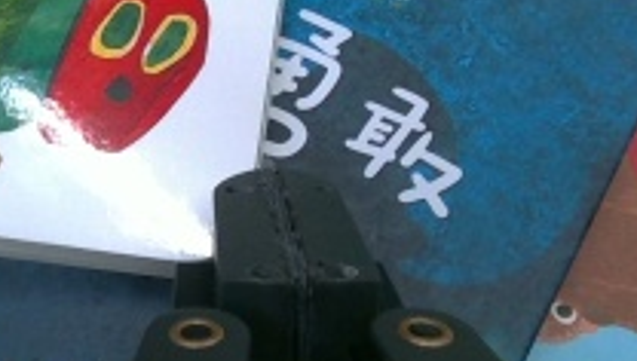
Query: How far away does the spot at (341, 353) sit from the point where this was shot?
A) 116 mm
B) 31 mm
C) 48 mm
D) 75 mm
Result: D
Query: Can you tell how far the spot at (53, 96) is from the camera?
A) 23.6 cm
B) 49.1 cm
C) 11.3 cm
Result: C
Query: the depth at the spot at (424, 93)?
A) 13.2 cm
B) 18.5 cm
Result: A
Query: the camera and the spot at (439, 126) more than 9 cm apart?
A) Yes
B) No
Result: A
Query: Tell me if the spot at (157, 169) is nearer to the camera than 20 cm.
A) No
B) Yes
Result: B
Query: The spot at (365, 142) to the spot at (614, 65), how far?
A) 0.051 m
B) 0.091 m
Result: A
